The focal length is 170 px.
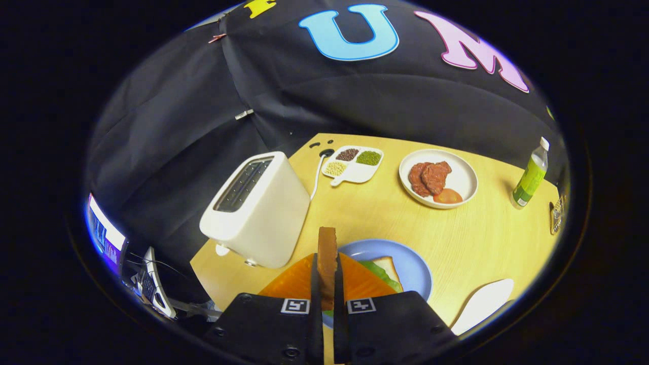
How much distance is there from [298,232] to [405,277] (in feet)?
0.739

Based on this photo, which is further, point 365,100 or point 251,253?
point 365,100

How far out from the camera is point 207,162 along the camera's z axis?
0.650 m

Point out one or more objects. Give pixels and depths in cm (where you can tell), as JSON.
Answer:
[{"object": "white cord", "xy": [318, 174]}, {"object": "blue plate", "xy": [413, 264], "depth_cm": 21.8}, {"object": "white plate", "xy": [459, 174], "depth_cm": 32.7}, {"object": "white oblong tray", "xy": [483, 304]}, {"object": "white toaster", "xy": [258, 208], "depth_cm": 22.8}, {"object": "green bottle", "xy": [530, 177]}]

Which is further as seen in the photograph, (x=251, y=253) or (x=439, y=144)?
(x=439, y=144)

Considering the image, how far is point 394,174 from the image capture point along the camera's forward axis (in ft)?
1.313

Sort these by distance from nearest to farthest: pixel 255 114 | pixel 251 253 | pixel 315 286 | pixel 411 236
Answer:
pixel 315 286, pixel 251 253, pixel 411 236, pixel 255 114

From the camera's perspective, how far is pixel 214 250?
37.1 cm

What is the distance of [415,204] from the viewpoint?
31.9cm

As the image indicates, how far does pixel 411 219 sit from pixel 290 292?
0.285 metres

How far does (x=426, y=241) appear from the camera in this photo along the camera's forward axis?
25.1 cm

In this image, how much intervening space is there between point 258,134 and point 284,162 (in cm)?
71.7

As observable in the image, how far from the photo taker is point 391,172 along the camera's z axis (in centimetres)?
40.8

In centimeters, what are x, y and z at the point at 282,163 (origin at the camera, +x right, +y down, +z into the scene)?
(-8.4, -5.3, 28.8)

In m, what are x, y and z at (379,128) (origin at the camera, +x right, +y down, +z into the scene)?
(0.187, -0.257, 0.557)

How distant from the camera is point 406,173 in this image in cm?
37.2

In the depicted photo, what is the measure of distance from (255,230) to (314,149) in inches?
18.72

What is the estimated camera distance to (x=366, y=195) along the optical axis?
0.373 meters
